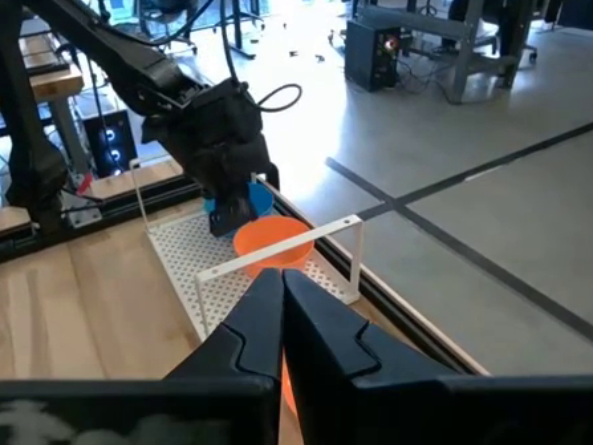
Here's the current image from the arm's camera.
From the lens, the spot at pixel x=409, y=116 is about 3.27 meters away.
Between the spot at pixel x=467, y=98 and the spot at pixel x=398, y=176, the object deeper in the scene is the spot at pixel x=467, y=98.
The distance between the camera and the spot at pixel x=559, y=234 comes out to 2.15 meters.
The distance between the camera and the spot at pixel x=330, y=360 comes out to 0.07 meters.
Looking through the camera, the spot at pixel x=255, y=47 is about 4.85 meters away.
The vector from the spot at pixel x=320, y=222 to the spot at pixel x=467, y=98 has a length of 2.03 meters.
